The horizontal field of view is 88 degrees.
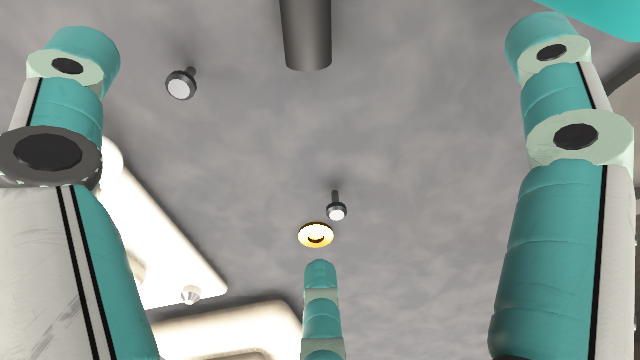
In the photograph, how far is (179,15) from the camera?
248 mm

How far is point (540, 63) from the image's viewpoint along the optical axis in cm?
8.7

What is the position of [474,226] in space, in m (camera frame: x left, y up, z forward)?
(-0.194, -0.058, 0.415)

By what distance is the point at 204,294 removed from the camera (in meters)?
0.463

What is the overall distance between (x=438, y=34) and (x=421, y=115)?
73 millimetres

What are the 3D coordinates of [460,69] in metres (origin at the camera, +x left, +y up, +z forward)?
(-0.120, 0.095, 0.282)

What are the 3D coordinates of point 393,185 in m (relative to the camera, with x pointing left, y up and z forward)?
(-0.081, -0.006, 0.366)

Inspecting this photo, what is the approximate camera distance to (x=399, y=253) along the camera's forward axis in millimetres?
445

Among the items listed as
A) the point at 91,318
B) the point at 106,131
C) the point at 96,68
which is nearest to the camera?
the point at 91,318

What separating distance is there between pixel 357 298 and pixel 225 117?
1.160 feet

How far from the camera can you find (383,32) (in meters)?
0.261

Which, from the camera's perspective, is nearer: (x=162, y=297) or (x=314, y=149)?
(x=314, y=149)

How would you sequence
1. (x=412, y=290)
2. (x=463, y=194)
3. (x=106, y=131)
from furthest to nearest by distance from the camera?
(x=412, y=290) > (x=463, y=194) > (x=106, y=131)

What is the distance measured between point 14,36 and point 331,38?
0.244 meters

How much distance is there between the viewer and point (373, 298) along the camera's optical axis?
0.518 meters

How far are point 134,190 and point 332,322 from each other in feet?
0.920

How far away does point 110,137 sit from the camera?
31.5 centimetres

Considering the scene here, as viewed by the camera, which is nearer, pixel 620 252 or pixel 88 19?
pixel 620 252

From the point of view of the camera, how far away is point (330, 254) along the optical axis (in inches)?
17.41

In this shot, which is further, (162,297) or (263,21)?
(162,297)

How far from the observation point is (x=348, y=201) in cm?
38.0

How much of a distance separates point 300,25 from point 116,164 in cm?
20.4

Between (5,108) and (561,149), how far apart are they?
40.2cm
